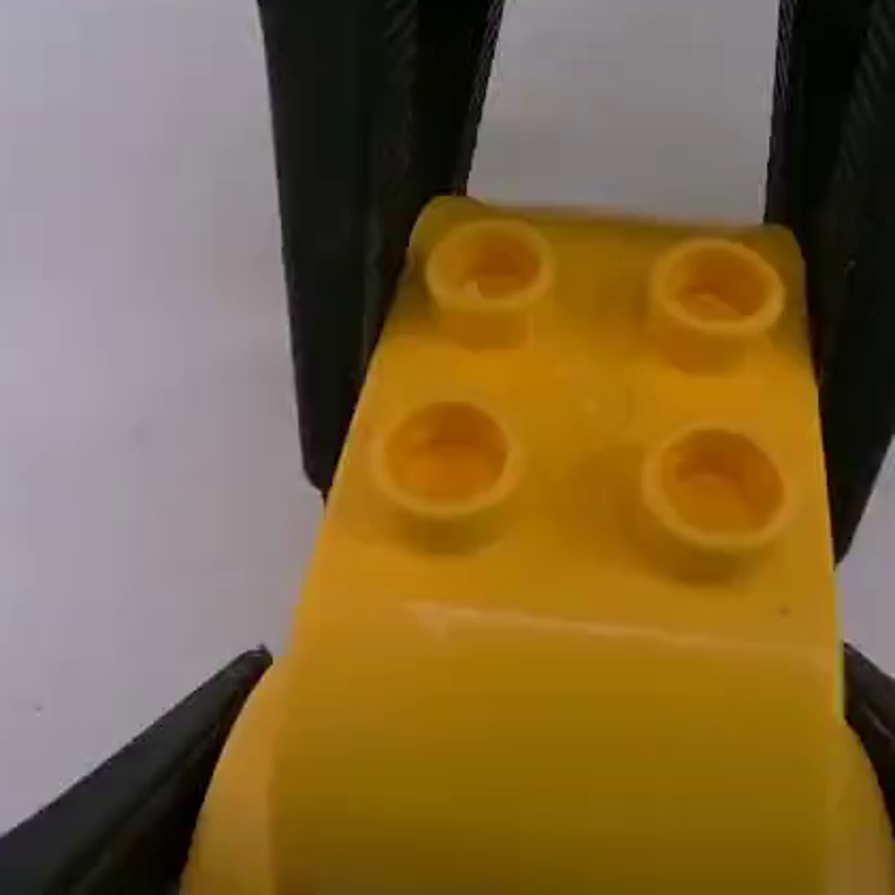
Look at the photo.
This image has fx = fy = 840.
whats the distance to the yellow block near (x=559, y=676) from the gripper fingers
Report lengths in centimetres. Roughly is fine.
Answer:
Distance is 5 centimetres.
